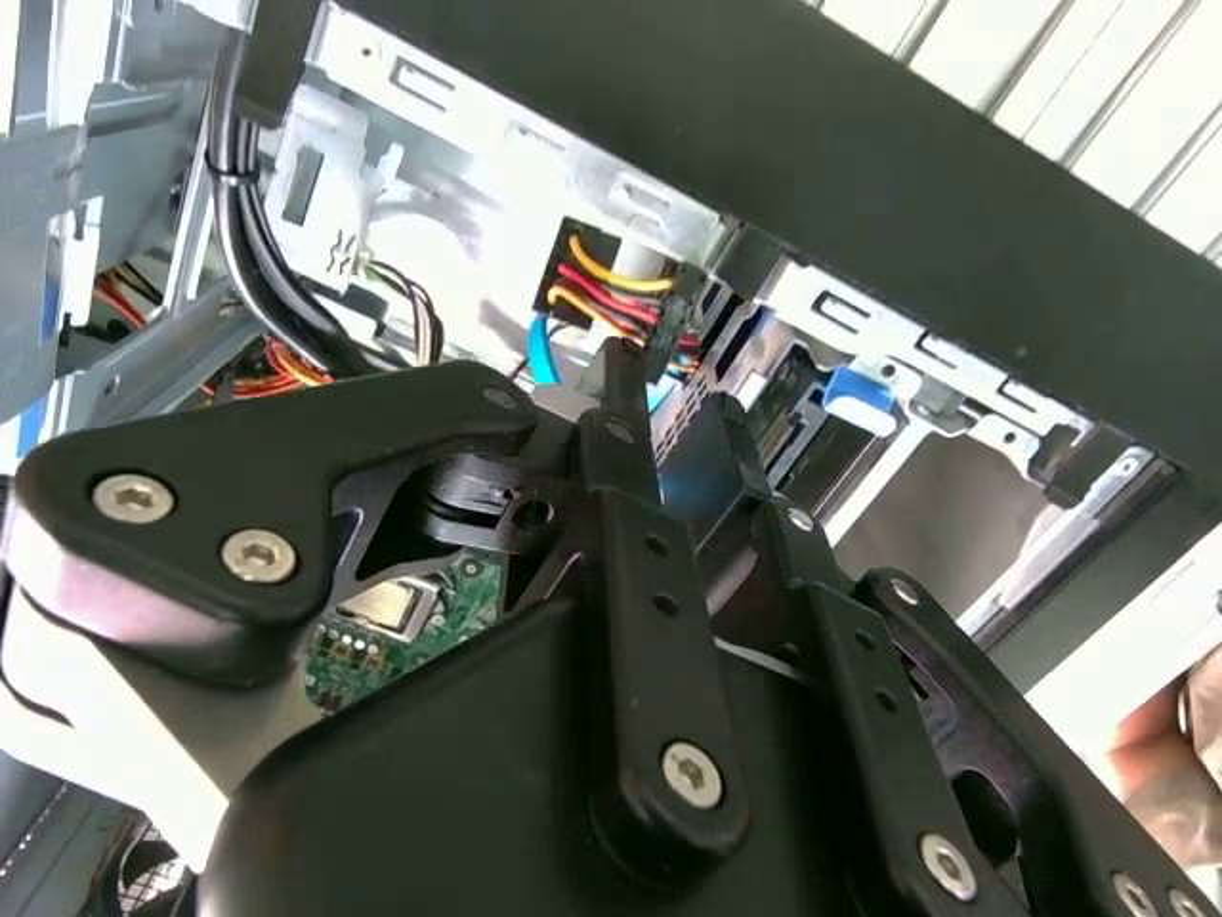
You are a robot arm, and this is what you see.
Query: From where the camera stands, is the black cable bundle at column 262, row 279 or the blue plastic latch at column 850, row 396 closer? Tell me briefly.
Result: That would be the blue plastic latch.
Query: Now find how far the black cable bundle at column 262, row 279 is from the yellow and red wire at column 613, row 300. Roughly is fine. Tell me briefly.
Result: Estimated: 108 mm.
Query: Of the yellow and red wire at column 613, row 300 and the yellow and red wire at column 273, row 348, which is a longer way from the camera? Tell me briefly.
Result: The yellow and red wire at column 273, row 348 is deeper.
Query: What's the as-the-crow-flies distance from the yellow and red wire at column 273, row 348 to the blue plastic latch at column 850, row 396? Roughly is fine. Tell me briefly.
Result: Around 197 mm.
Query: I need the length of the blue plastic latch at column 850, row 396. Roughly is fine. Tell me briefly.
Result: I'd say 18 mm.
